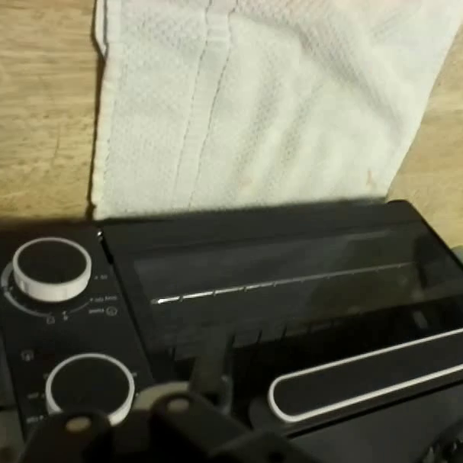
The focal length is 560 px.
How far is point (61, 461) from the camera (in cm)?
9.6
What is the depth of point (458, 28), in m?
0.45
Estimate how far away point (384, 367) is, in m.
0.36
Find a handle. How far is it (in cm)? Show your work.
Pixel: (401, 369)
Edges: (392, 346), (403, 389)
Apparent size = sqrt((403 - 392)**2 + (389 - 346)**2) = 44 px
True size ~ 2.9 cm
Depth = focal length * true size / apparent size = 560 * 2.9 / 44 = 36.9 cm
